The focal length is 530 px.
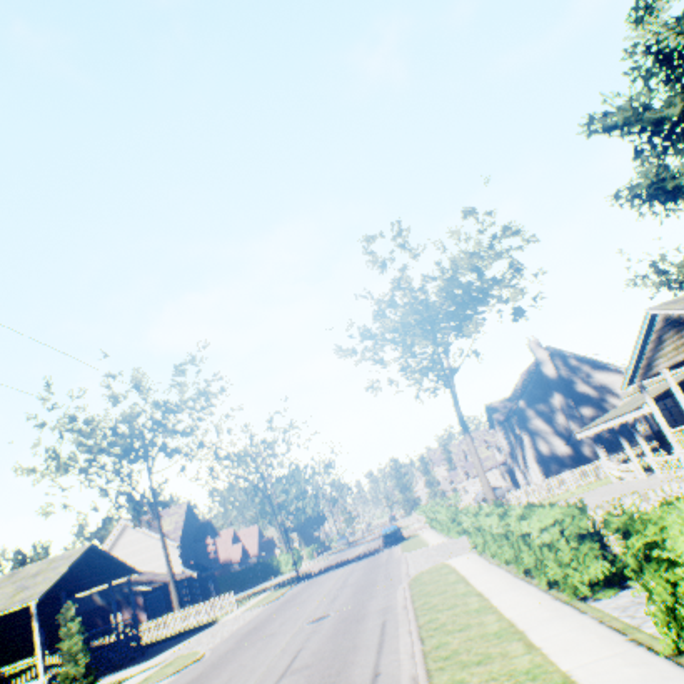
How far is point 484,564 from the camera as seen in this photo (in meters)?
19.7

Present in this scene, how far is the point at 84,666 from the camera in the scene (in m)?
21.9

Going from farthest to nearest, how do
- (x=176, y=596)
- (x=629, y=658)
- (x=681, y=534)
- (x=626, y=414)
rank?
(x=176, y=596), (x=626, y=414), (x=629, y=658), (x=681, y=534)

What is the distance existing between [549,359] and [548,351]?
2.63 feet

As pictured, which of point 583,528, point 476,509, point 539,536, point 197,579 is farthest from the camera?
point 197,579

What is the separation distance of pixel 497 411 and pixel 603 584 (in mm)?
44176

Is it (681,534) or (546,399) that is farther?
(546,399)

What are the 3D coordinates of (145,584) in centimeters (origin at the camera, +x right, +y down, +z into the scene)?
(-1735, 2125, 4659)

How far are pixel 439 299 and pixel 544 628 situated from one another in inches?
1402

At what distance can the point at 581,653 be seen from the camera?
844 cm

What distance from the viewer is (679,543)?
5978mm

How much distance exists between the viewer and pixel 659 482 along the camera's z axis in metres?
26.3

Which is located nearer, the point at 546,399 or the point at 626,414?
the point at 626,414

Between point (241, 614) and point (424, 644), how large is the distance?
2538 centimetres

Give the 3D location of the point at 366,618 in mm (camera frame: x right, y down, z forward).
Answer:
(723, 9103, 18052)

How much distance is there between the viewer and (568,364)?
48.8m

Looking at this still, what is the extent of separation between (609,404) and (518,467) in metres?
11.8

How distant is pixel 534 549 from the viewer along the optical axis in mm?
13292

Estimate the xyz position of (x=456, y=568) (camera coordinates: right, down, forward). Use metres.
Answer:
(4.33, 8.73, 21.32)

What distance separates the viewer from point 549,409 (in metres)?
47.8

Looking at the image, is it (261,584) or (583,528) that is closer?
(583,528)

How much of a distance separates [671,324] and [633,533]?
1786cm

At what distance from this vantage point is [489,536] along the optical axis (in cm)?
1913
